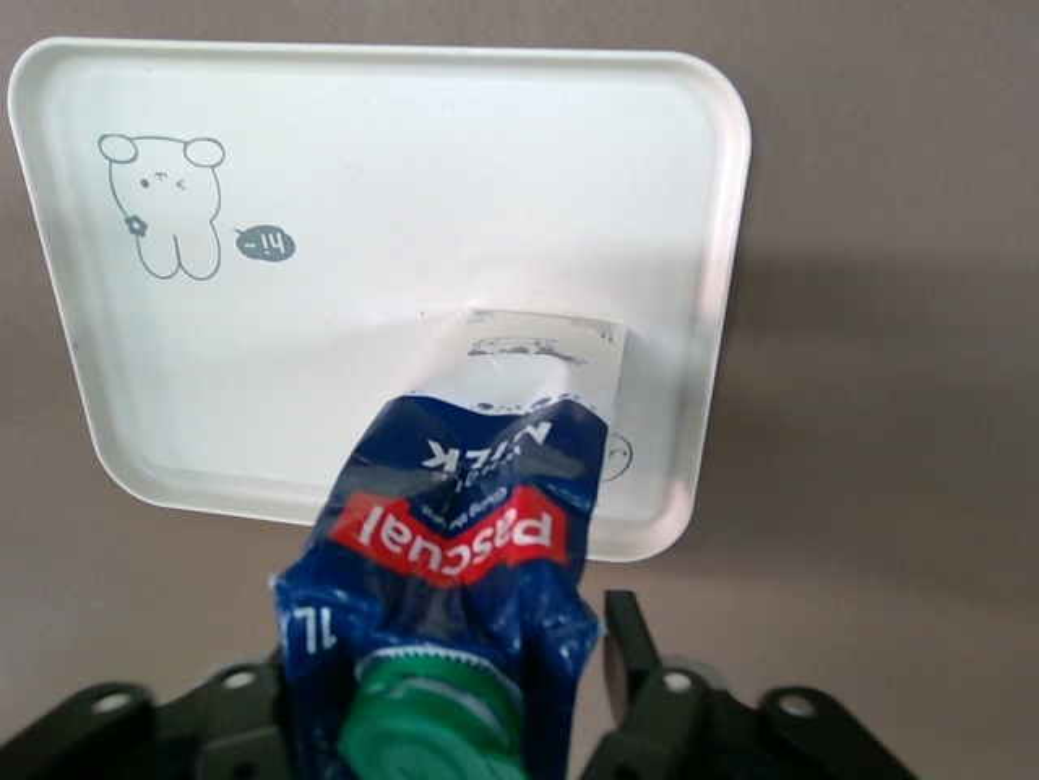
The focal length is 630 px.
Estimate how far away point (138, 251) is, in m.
0.291
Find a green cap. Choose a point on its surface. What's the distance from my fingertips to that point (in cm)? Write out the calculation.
Where the fingertips would meet: pixel (482, 621), depth ~ 16.4 cm
Green cap: pixel (431, 719), depth ~ 10.0 cm
Forward = object depth - fingertip depth = 10.0 - 16.4 = -6.4 cm
Right of the fingertips ~ -0.4 cm
Down from the fingertips ~ -0.7 cm
Total distance = sqrt(forward**2 + right**2 + down**2) = sqrt((-6.4)**2 + (-0.4)**2 + (-0.7)**2) = 6.5 cm
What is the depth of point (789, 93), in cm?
23.2
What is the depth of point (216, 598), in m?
0.368
